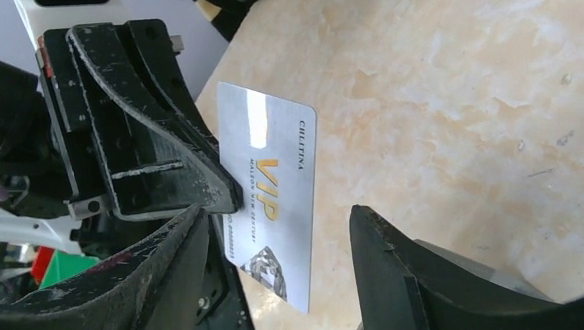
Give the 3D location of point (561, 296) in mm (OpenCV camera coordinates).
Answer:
(145, 70, 232)

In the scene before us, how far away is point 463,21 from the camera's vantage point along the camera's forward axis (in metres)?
0.332

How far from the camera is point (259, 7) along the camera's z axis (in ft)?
2.079

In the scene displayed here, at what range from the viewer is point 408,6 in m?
0.385

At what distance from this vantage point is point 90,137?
228 mm

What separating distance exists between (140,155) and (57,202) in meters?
0.147

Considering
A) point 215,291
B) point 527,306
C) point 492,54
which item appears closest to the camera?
point 527,306

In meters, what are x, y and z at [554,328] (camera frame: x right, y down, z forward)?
(0.026, 0.016, 0.043)

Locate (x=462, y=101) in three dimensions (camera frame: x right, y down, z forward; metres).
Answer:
(0.125, -0.047, 0.314)

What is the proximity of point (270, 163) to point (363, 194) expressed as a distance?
0.218 m

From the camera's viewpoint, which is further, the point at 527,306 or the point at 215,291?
the point at 215,291

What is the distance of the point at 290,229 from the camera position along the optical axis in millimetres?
163

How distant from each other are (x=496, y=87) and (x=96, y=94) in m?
0.253

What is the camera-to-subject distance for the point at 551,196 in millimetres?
249

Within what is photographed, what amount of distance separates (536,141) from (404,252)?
0.209m

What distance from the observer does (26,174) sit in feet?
0.984

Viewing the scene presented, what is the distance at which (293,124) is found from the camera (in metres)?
0.147

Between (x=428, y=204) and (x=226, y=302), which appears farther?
(x=226, y=302)

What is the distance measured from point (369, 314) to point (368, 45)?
339mm

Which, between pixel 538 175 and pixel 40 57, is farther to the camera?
pixel 538 175

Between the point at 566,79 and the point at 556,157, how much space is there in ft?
0.162

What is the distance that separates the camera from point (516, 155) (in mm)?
271

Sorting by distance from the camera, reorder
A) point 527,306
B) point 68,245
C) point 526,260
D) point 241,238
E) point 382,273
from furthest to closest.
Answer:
point 68,245
point 526,260
point 241,238
point 382,273
point 527,306
